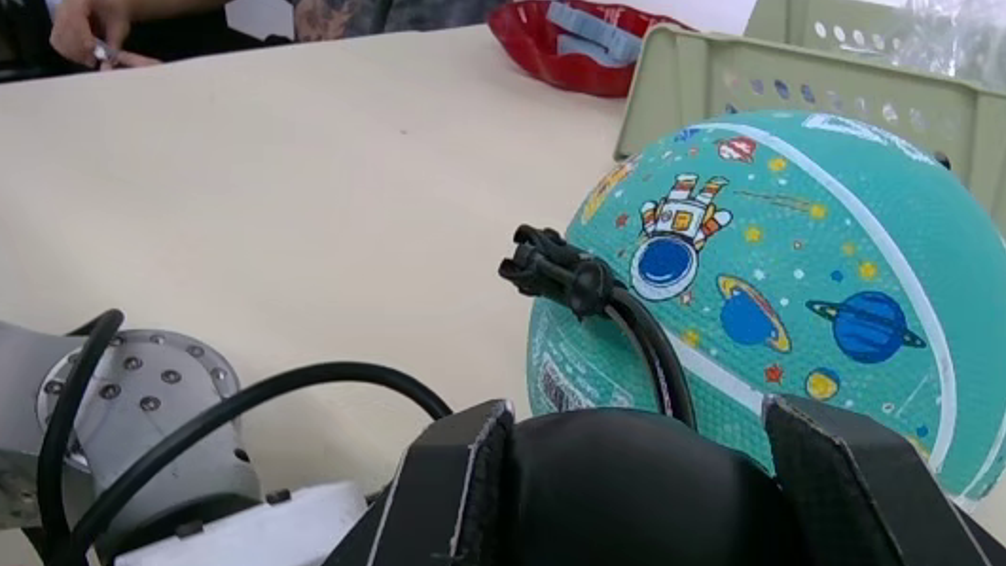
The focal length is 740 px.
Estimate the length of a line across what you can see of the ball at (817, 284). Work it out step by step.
Real size ~ 14.5 cm
Edge pixels: (706, 121), (965, 499)
Size in pixels = sqrt((965 - 706)**2 + (499 - 121)**2) = 458 px
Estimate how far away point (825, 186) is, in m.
0.213
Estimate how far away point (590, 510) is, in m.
0.077
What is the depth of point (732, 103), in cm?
53.6
